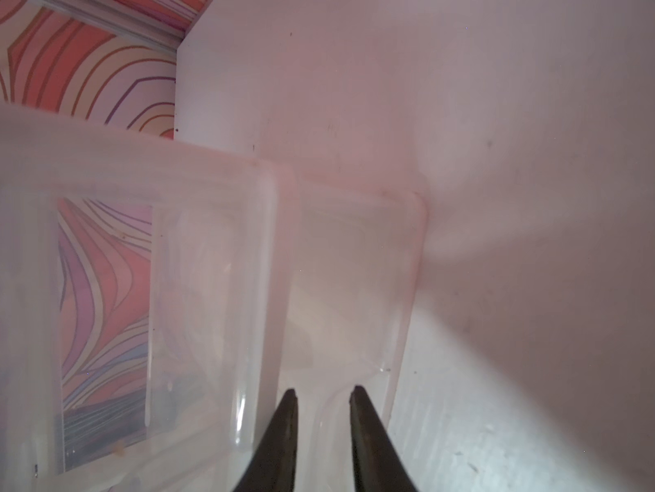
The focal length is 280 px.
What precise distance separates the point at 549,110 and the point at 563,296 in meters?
0.053

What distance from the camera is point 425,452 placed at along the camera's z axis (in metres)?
0.119

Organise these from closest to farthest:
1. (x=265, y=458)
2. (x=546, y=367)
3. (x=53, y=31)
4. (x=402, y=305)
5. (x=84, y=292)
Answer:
(x=265, y=458), (x=546, y=367), (x=402, y=305), (x=53, y=31), (x=84, y=292)

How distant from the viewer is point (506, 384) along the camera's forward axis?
0.316 ft

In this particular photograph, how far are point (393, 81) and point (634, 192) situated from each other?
0.097 metres

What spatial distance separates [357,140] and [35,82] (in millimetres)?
572

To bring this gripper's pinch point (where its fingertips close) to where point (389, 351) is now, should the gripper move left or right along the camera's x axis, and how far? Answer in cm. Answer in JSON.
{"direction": "right", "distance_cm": 3.0}

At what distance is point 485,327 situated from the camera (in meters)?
0.101

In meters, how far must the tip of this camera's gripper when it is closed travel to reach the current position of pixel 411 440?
0.057

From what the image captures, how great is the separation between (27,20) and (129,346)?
53.7cm

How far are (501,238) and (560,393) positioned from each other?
0.047 metres

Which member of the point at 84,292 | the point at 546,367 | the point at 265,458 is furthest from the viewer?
the point at 84,292

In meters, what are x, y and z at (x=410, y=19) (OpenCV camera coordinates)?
(0.037, -0.095, 0.124)

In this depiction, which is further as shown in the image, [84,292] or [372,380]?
[84,292]

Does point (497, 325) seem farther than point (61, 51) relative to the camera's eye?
No

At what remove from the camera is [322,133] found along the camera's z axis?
0.172m

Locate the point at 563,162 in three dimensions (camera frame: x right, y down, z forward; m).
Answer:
(0.071, -0.023, 0.083)

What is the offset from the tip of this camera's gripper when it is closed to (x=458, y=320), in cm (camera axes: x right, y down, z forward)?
(5.2, -2.3, 1.4)

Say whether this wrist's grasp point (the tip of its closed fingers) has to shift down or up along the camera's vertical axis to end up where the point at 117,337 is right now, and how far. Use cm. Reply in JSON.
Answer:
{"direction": "down", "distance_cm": 12.2}

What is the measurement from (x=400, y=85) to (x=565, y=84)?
0.206 ft

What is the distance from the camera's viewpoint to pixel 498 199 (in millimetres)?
97

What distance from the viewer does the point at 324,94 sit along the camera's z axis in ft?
0.562

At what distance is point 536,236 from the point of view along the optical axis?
8.9 cm

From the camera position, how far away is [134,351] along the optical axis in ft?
1.900

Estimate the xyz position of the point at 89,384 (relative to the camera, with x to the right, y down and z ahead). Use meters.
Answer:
(-0.441, 0.239, 0.506)

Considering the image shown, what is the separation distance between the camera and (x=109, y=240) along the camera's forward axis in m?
0.519
